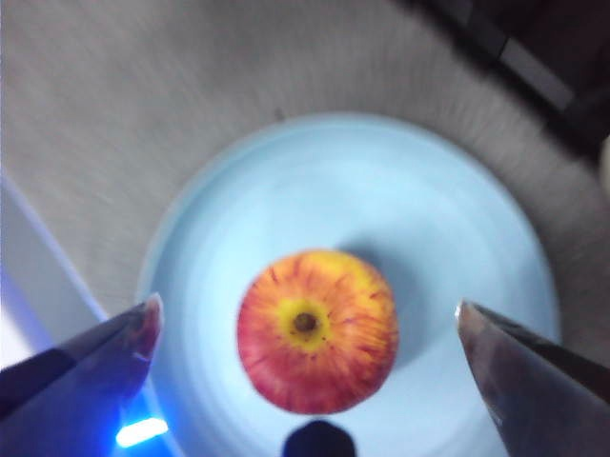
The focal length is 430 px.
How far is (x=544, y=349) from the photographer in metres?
0.077

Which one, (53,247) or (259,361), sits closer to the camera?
(259,361)

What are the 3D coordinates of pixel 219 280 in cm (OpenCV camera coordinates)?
(-5.1, 2.9, 23.4)

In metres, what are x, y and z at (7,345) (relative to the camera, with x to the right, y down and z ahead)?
(-0.181, 0.070, 0.255)

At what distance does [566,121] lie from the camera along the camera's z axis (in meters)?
0.211

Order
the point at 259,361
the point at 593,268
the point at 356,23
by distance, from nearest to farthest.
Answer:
1. the point at 259,361
2. the point at 593,268
3. the point at 356,23

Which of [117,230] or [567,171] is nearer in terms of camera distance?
[567,171]

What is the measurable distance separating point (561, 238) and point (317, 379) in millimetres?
147

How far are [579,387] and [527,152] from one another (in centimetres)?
19.0

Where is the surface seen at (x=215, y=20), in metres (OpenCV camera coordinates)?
(-0.058, -0.124, 0.258)

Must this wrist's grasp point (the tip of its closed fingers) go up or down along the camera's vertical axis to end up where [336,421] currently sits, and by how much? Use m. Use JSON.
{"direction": "down", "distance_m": 0.073}

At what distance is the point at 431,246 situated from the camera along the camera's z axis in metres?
0.221

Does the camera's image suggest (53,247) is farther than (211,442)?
Yes

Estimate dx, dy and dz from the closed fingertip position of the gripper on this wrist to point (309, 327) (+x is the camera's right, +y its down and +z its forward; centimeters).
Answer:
(-0.1, 1.3, 3.1)

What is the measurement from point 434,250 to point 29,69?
10.77 inches

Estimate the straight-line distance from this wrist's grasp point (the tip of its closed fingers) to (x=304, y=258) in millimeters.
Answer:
39

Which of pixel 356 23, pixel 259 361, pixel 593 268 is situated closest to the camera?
pixel 259 361

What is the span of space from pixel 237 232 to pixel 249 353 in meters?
0.083

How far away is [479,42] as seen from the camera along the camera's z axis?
8.66 inches

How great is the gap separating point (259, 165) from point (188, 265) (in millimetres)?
66

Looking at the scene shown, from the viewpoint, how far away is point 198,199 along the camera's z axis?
22.2cm

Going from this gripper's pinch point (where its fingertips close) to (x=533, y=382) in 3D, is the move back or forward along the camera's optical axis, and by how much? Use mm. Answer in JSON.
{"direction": "back", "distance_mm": 58}

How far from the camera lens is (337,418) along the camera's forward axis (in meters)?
0.220

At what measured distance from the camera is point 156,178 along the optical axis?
252 millimetres

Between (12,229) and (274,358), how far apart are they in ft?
0.661

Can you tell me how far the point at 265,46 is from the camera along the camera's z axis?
25.2 cm

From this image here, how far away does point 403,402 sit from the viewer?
0.712ft
